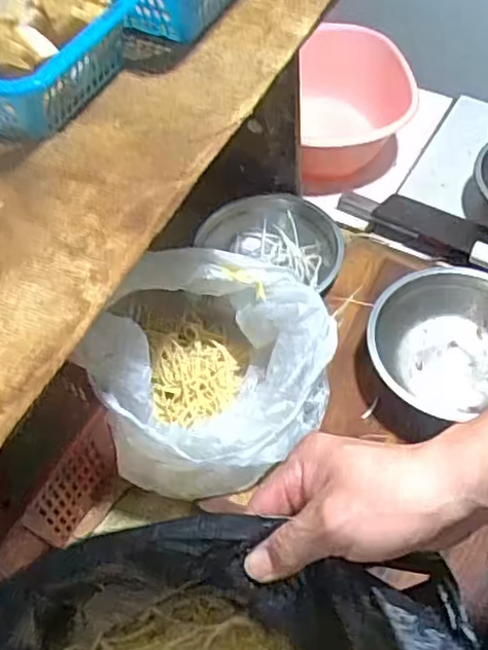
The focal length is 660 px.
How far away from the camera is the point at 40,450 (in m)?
0.572

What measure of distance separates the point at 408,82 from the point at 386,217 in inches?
8.38

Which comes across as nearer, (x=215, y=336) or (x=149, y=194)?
(x=149, y=194)

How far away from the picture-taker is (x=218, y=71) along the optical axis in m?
0.532

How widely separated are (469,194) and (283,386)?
1.374ft

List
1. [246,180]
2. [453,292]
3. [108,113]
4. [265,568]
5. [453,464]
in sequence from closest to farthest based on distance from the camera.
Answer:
[453,464] → [265,568] → [108,113] → [453,292] → [246,180]

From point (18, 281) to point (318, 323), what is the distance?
300 mm

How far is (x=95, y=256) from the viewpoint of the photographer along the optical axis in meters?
0.419

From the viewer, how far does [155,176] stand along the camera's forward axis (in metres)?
0.456

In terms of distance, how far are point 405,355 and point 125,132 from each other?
395 mm

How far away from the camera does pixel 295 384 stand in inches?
24.32

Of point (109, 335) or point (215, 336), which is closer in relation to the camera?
point (109, 335)

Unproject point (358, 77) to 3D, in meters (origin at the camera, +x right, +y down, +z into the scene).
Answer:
(0.166, -0.357, 0.937)

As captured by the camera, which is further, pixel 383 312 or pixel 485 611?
pixel 383 312

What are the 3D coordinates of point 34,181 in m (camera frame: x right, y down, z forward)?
(-0.144, -0.099, 0.464)

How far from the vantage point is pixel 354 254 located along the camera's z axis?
0.812 metres

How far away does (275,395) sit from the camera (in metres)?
0.622

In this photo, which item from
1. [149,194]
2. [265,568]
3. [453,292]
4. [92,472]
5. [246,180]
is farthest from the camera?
[246,180]

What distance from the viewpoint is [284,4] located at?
0.577m

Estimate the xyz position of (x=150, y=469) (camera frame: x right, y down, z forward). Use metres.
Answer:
(-0.089, 0.139, 0.638)

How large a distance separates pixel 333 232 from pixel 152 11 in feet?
1.237

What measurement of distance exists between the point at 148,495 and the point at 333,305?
299mm

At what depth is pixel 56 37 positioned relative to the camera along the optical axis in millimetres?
502
